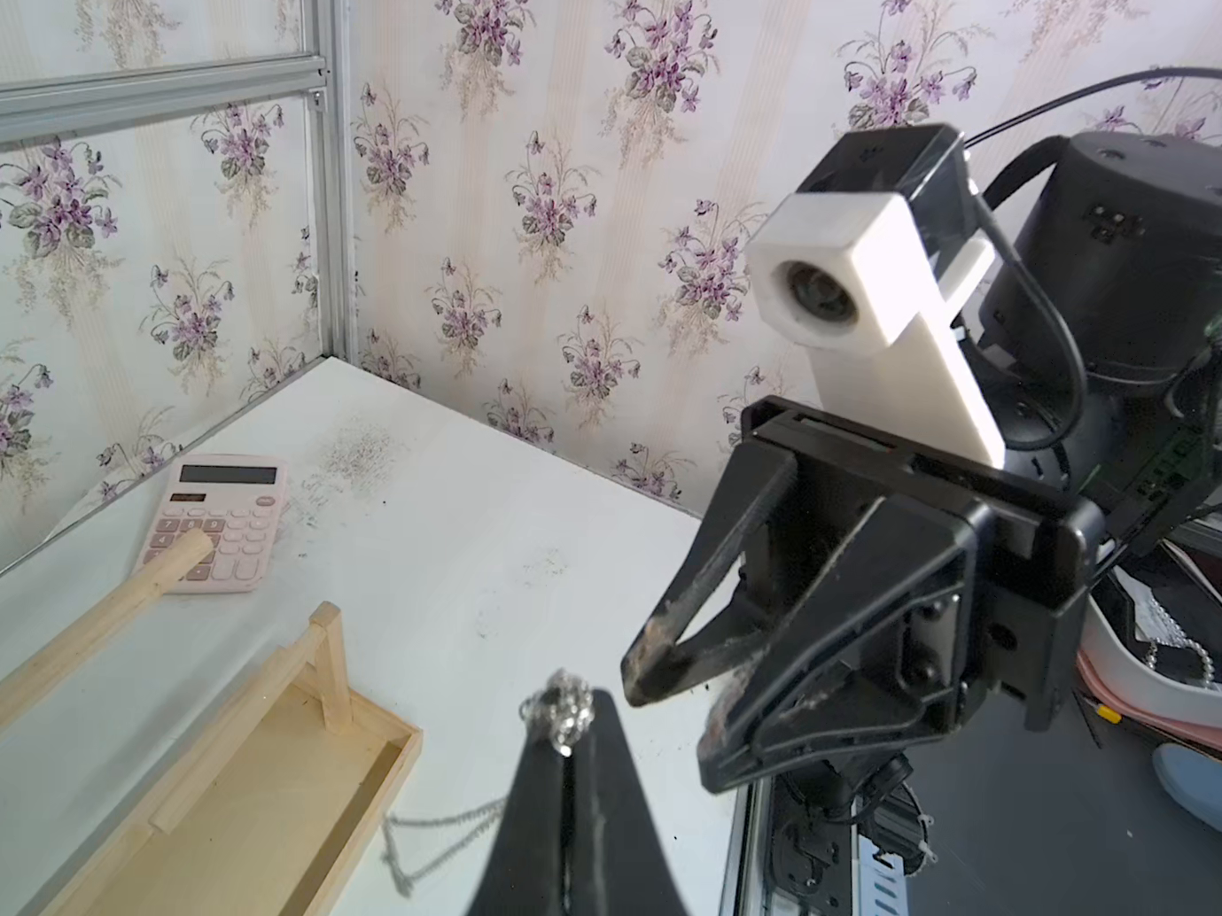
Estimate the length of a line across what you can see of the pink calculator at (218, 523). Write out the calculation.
True size ≈ 12.5 cm
Edges: (159, 508), (275, 538)
Size in the image = √((275 − 159)² + (538 − 508)²) = 120 px
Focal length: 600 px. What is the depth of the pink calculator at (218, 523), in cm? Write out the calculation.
Distance = focal length × true size / size in the image = 600 × 12.5 / 120 = 62.5 cm
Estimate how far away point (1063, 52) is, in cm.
51.8
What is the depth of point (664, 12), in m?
0.616
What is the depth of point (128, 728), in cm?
48.9
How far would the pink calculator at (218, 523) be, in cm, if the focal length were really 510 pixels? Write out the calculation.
Distance = focal length × true size / size in the image = 510 × 12.5 / 120 = 53.1 cm
